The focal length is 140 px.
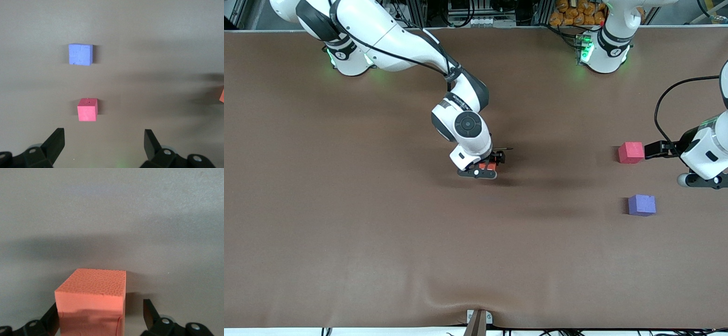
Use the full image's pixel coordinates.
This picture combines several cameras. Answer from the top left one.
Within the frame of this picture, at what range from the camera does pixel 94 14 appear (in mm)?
413

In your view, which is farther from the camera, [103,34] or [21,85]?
[21,85]

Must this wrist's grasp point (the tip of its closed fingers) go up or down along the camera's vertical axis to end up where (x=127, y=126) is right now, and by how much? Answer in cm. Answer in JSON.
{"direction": "down", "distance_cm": 10.3}

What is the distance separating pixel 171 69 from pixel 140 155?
0.39 meters

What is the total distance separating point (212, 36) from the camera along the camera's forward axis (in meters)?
0.43

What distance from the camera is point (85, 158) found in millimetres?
608

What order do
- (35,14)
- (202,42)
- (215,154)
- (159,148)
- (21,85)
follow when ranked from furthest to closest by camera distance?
(215,154) > (21,85) > (202,42) > (35,14) > (159,148)

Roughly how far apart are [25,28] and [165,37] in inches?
17.70

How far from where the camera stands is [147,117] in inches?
21.08

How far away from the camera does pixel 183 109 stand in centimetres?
52.3

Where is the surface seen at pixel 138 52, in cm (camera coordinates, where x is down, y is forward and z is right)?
(-11.1, 45.0, 8.3)

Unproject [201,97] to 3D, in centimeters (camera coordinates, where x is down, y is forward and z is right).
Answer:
(4.5, 50.5, 33.4)

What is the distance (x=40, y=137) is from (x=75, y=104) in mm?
228

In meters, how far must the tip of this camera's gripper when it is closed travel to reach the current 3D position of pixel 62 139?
0.05

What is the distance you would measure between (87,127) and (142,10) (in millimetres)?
465

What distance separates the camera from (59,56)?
1.494 feet

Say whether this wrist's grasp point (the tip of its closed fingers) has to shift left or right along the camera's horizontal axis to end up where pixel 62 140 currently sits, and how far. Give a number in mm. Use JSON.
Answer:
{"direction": "left", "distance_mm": 45}

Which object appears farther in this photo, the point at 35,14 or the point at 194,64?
the point at 194,64

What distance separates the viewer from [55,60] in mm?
459

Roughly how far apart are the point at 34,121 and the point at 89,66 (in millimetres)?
322

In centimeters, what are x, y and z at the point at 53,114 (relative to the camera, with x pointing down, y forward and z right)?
(11.6, 53.2, -23.4)

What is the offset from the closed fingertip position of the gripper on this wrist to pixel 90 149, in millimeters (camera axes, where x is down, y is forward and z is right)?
(217, 426, -89)

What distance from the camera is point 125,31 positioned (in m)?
0.43

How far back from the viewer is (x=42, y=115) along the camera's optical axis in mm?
534

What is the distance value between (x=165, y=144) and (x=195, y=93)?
0.838 feet

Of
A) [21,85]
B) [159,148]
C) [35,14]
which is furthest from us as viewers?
[21,85]
